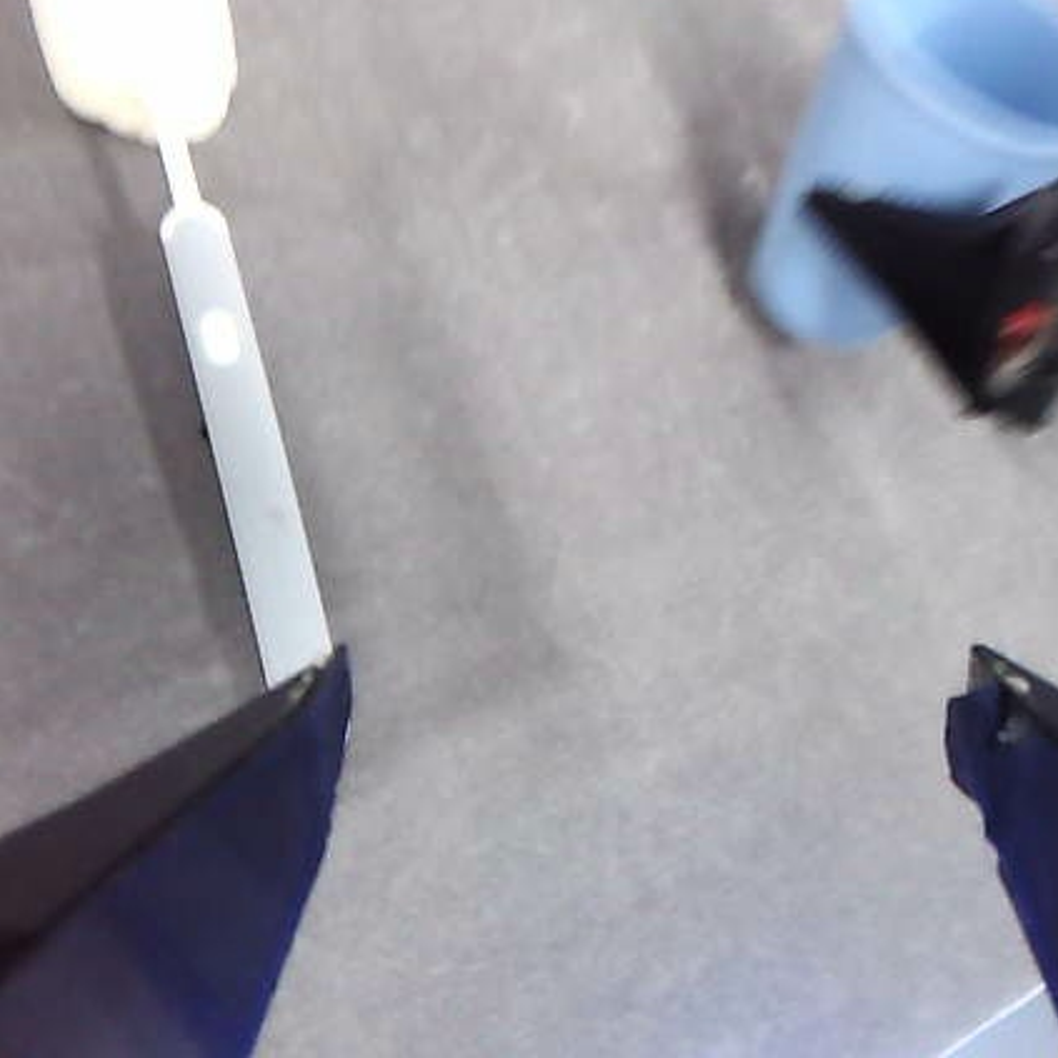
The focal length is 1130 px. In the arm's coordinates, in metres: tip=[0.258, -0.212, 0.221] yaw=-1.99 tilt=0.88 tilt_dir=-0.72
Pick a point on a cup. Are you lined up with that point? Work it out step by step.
Cup: pixel (939, 106)
Spot straight below the gripper: (386, 917)
Error right in the image ≈ 0.111 m
Error up in the image ≈ 0.200 m
Image right, in the arm's axes = (cos(yaw), sin(yaw)) = (cos(-1.99), sin(-1.99)) = (-0.407, -0.913)
Image up, in the arm's axes = (-sin(yaw), cos(yaw)) = (0.913, -0.407)
Move = error right * image right + error up * image up = 0.111 * (-0.407, -0.913) + 0.200 * (0.913, -0.407) = (0.137, -0.183) m
Goal = tip + move = (0.258, -0.212) + (0.137, -0.183) = (0.395, -0.395) m
Distance to move = sqrt(0.137^2 + (-0.183)^2) = 0.229 m
Lined up (within 0.02 m)? 0.229 >= 0.02, so no
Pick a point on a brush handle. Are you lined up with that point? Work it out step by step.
Brush handle: pixel (236, 411)
Spot straight below the gripper: (386, 917)
Error right in the image ≈ -0.060 m
Error up in the image ≈ 0.131 m
Image right, in the arm's axes = (cos(yaw), sin(yaw)) = (cos(-1.99), sin(-1.99)) = (-0.407, -0.913)
Image up, in the arm's axes = (-sin(yaw), cos(yaw)) = (0.913, -0.407)
Move = error right * image right + error up * image up = -0.060 * (-0.407, -0.913) + 0.131 * (0.913, -0.407) = (0.144, 0.001) m
Goal = tip + move = (0.258, -0.212) + (0.144, 0.001) = (0.402, -0.211) m
Distance to move = sqrt(0.144^2 + 0.001^2) = 0.144 m
Lined up (within 0.02 m)? 0.144 >= 0.02, so no
